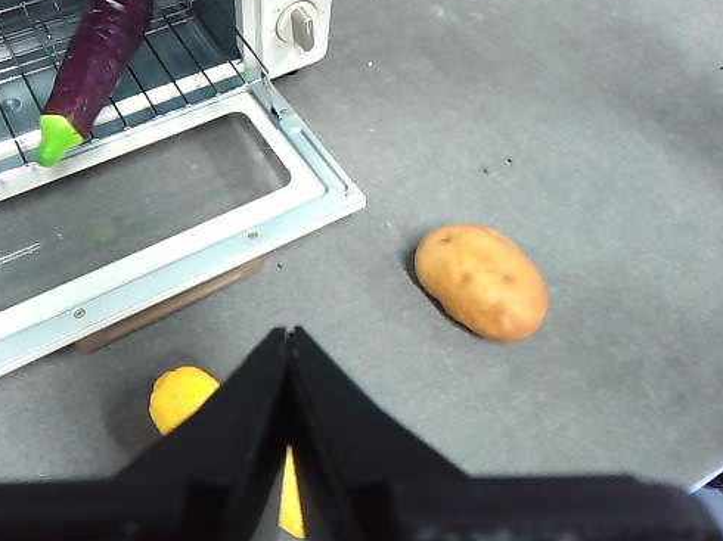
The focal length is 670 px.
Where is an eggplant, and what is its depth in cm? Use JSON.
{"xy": [109, 33], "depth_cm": 47.8}
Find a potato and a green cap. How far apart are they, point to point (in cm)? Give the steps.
Potato: pixel (471, 266), depth: about 43.3 cm
Green cap: pixel (58, 133), depth: about 42.8 cm
Gap in the image plane: about 27.8 cm
Depth gap = 43.3 - 42.8 = 0.5 cm
Total distance = sqrt(gap in the image plane^2 + depth gap^2) = sqrt(27.8^2 + 0.5^2) = 27.8 cm
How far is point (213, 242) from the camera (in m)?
0.449
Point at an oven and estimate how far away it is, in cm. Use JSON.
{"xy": [198, 173], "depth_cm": 54.3}
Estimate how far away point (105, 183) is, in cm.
53.5
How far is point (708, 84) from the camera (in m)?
0.613
